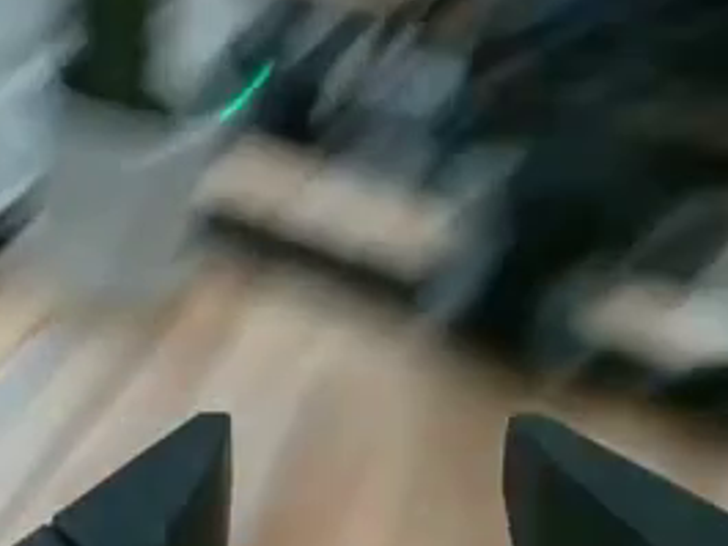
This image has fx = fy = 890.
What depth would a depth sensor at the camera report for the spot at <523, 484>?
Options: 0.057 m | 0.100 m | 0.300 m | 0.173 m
0.100 m
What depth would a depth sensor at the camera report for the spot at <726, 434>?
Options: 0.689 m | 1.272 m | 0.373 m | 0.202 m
0.689 m
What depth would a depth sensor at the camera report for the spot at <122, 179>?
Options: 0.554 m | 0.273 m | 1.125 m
0.554 m
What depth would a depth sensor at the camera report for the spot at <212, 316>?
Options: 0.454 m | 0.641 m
0.641 m
